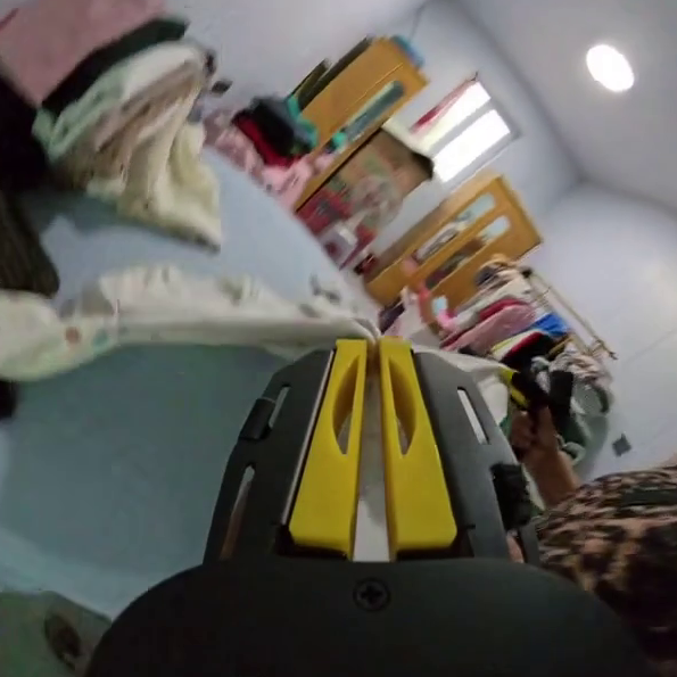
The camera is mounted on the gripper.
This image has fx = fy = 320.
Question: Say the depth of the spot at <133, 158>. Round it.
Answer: 2 feet

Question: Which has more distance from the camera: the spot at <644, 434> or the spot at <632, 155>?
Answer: the spot at <632, 155>

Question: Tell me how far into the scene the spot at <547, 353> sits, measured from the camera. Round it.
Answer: 7 feet

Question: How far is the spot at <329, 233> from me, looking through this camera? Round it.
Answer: 10 feet

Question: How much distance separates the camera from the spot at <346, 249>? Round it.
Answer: 10 feet

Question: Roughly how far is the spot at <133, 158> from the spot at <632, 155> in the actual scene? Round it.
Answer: 13 feet

